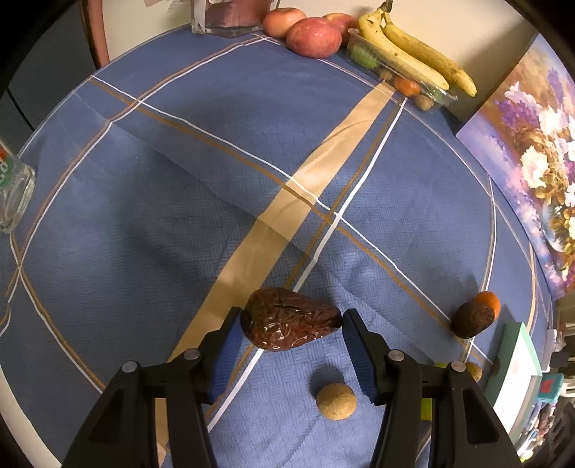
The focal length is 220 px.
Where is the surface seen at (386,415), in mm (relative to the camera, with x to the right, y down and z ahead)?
(29, 49, 49)

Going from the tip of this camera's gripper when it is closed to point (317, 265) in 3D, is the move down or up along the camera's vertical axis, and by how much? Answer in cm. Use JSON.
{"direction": "up", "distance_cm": 2.6}

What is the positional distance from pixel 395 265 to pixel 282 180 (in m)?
0.107

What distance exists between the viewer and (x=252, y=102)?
0.555 feet

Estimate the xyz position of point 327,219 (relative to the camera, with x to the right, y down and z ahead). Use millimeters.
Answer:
(26, -24, 153)

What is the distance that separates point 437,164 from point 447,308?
16.4 cm

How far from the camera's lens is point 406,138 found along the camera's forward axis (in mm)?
201

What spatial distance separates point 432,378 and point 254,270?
4.41 inches

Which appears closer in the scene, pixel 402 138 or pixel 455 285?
pixel 455 285

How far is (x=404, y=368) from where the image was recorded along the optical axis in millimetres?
65

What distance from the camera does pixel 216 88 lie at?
16.8 cm

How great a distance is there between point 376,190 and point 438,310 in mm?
119

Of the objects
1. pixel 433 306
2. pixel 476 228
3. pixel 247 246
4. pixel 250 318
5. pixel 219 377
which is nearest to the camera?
pixel 219 377

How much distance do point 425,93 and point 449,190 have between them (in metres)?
0.167

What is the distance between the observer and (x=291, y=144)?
0.163 metres

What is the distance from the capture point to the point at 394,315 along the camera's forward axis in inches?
5.81

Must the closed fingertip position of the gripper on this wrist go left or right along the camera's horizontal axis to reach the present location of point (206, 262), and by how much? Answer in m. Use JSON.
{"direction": "left", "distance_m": 0.052}

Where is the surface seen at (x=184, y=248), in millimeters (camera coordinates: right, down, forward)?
(-68, -3, 128)

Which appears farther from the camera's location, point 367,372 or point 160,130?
point 160,130

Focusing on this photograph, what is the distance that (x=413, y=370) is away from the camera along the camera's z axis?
63mm

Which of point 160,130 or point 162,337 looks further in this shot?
point 160,130

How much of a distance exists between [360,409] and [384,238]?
13.2 cm

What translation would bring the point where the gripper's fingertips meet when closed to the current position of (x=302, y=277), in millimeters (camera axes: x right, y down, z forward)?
(7, -20, 9)

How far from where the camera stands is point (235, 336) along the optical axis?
0.096 meters

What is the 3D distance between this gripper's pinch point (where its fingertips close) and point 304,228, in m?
0.055

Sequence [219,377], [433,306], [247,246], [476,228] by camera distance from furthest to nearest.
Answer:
[476,228], [433,306], [247,246], [219,377]

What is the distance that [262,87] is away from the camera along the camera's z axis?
178 millimetres
